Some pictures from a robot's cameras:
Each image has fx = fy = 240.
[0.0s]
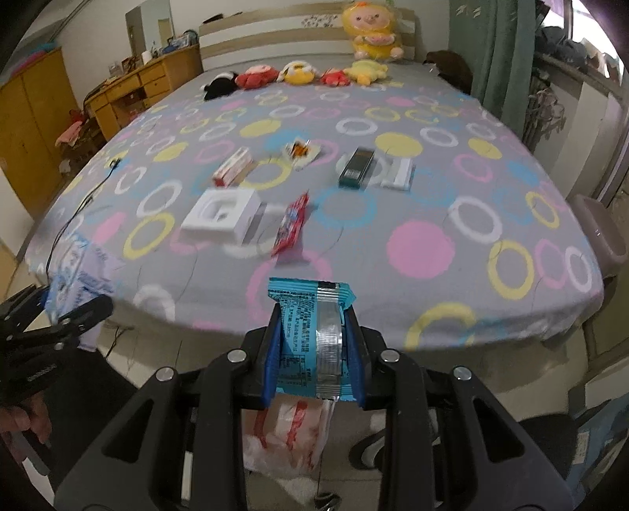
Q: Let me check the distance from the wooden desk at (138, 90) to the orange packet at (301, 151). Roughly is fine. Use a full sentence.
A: Measured in 3D, the distance from the wooden desk at (138, 90) to the orange packet at (301, 151) is 222 centimeters.
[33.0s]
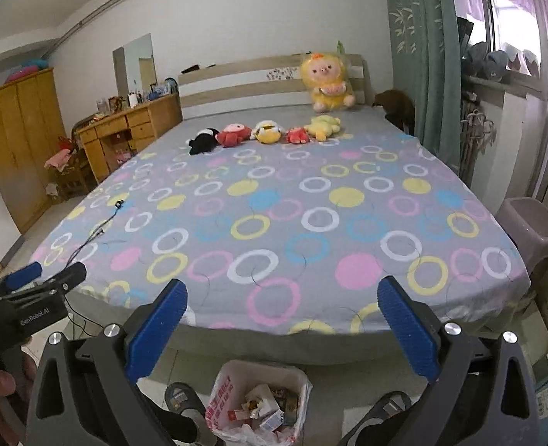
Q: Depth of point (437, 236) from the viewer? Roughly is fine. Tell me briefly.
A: Point (437, 236) lies at roughly 50 centimeters from the camera.
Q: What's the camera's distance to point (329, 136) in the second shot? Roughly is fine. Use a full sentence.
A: As far as I can tell, point (329, 136) in the second shot is 120 centimeters from the camera.
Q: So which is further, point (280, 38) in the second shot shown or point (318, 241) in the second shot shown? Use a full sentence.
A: Comparing point (280, 38) in the second shot shown with point (318, 241) in the second shot shown, the object at greater depth is point (280, 38) in the second shot shown.
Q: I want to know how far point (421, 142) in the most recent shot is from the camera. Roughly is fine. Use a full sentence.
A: Point (421, 142) in the most recent shot sits 128 centimeters from the camera.
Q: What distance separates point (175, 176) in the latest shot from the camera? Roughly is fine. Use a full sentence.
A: As far as I can tell, point (175, 176) in the latest shot is 100 centimeters from the camera.
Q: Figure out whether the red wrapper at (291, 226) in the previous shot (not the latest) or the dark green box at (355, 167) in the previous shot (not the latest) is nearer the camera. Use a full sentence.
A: Looking at the dark green box at (355, 167) in the previous shot (not the latest) and the red wrapper at (291, 226) in the previous shot (not the latest), what sits nearer the lens is the red wrapper.
